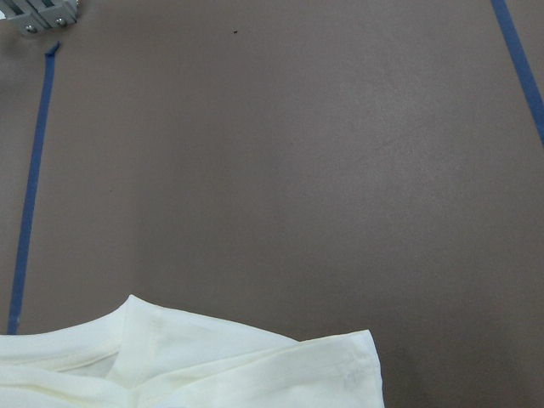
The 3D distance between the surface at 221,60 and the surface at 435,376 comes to 11.5 inches.
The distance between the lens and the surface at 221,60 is 13.7 inches.
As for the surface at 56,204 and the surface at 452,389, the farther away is the surface at 56,204.
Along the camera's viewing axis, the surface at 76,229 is 12.4 inches out.
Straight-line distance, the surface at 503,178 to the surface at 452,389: 5.5 inches.
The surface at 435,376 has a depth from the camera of 9.2 inches.
